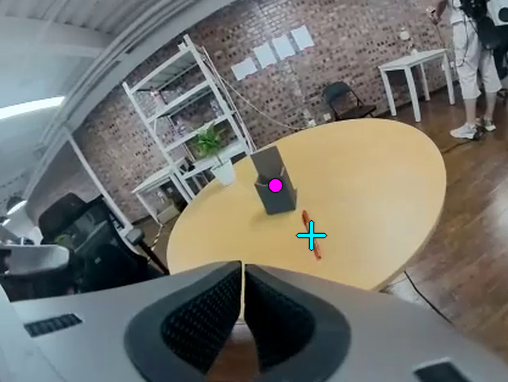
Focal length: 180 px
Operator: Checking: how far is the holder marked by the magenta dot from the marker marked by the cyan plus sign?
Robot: Approx. 0.152 m.
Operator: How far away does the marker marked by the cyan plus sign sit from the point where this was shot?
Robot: Approx. 0.354 m.
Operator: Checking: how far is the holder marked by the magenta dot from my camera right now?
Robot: Approx. 0.454 m.
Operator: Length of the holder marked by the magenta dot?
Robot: Approx. 0.178 m.
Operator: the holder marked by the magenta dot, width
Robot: Approx. 0.091 m.
